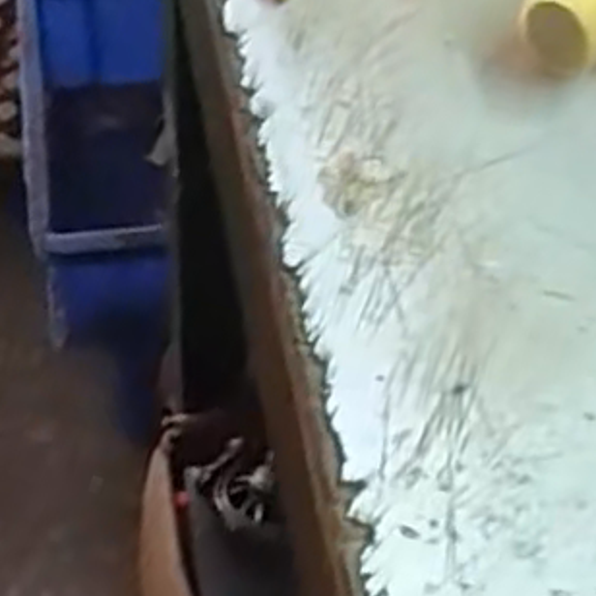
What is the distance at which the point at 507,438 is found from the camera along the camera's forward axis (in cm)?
24.2

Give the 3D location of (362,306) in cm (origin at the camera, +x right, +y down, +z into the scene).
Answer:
(1.4, 0.2, 25.7)

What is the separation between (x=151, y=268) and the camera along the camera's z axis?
2.709 ft

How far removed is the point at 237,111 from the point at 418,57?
0.169 feet

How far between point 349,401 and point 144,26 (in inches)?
32.92

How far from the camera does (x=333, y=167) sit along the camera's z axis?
282mm

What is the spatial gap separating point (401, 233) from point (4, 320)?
3.054 feet

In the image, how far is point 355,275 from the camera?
0.862 feet

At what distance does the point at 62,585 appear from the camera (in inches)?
37.76

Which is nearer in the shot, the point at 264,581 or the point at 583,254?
the point at 583,254

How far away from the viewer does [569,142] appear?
292 mm

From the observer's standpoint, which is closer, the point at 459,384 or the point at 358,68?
the point at 459,384

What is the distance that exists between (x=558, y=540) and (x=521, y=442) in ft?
0.069

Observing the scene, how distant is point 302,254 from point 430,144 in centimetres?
4.8

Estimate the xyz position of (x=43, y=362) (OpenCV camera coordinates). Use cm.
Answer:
(-24.3, 6.2, 109.3)

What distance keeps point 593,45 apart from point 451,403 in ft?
0.382

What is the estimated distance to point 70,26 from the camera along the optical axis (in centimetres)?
106.1

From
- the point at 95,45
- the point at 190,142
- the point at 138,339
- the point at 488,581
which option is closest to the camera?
the point at 488,581

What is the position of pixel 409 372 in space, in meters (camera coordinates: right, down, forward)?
(0.024, 0.016, 0.250)

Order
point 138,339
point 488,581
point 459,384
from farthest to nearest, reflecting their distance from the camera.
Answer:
point 138,339 → point 459,384 → point 488,581

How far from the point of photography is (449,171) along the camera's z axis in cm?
28.2

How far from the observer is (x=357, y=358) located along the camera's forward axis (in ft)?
0.821
